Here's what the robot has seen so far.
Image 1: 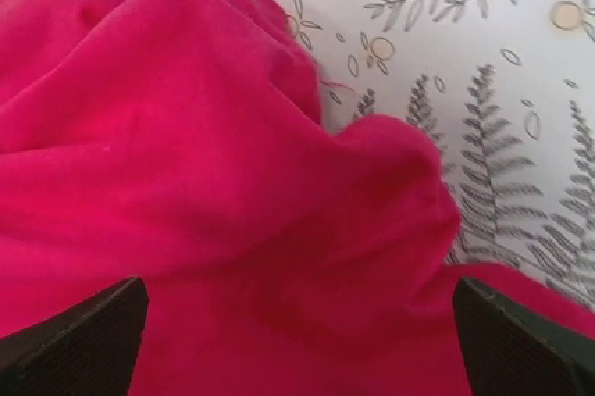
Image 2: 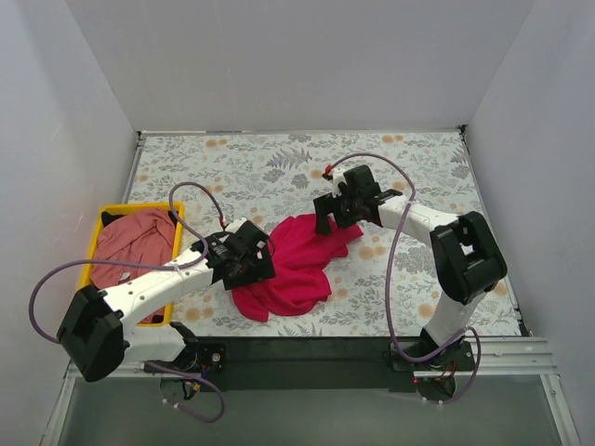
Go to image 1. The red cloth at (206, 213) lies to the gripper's left.
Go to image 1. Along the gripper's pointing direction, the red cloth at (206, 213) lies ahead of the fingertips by 2.9 cm.
